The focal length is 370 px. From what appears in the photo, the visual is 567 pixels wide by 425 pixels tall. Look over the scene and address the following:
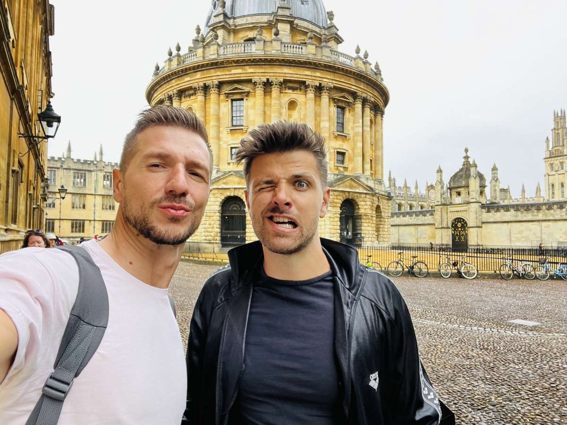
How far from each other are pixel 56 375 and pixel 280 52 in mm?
33617

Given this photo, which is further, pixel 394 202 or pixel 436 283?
pixel 394 202

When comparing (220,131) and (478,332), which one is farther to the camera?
(220,131)

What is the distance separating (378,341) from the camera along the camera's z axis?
1.83 metres

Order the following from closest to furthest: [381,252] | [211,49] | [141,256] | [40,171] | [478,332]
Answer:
[141,256] < [478,332] < [40,171] < [381,252] < [211,49]

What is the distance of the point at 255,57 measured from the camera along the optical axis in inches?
1231

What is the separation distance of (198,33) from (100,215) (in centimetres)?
3051

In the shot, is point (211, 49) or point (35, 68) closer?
point (35, 68)

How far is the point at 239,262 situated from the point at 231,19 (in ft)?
135

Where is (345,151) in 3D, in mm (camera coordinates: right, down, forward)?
(5706, -5575, 34219)

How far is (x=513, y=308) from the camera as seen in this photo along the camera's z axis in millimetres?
10391

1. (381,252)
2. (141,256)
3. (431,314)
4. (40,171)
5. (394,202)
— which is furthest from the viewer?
(394,202)

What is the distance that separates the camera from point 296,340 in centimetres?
176

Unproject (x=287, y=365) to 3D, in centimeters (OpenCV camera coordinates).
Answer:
(2, 70, 171)

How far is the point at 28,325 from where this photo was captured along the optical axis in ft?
3.32

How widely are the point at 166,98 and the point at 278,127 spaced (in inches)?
1462

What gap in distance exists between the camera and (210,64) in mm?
32406

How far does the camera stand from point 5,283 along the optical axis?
39.9 inches

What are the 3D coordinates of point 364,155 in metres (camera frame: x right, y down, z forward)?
(7.77, -5.50, 35.72)

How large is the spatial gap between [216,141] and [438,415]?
32.0 metres

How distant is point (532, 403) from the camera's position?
4.48m

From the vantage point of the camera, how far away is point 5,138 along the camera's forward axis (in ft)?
27.6

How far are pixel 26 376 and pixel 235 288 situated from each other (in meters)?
1.02
